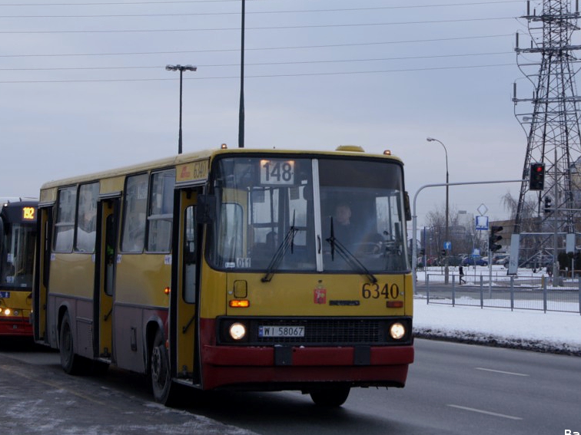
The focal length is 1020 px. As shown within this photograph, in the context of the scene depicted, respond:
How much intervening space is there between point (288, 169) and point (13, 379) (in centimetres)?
528

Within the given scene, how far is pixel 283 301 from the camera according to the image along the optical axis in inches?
411

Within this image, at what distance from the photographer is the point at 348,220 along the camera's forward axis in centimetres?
1082

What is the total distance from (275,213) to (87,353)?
4.90 m

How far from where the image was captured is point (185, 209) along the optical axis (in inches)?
452

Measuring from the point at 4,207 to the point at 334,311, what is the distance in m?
11.2

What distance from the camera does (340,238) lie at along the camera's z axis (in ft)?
35.3

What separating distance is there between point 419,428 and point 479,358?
31.1 ft

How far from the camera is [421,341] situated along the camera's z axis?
24472mm

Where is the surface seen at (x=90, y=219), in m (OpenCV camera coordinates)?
(-2.93, 0.02, 14.96)

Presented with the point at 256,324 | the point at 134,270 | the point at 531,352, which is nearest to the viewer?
the point at 256,324

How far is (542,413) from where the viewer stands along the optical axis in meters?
11.9

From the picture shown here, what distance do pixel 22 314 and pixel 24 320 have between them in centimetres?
12

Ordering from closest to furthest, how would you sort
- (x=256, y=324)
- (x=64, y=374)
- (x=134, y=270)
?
1. (x=256, y=324)
2. (x=134, y=270)
3. (x=64, y=374)

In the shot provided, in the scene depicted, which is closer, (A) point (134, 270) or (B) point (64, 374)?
(A) point (134, 270)

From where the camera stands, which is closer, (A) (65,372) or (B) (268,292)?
(B) (268,292)

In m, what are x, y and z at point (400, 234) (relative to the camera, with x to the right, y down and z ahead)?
(1.19, 0.18, 11.10)

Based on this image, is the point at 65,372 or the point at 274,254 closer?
the point at 274,254

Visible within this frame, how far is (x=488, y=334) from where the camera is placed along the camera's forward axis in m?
24.2

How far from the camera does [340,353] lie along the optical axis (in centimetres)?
1047

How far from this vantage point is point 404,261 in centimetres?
1103

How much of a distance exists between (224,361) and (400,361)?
190 cm

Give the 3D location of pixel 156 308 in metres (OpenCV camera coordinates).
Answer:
(-1.55, 1.05, 11.83)
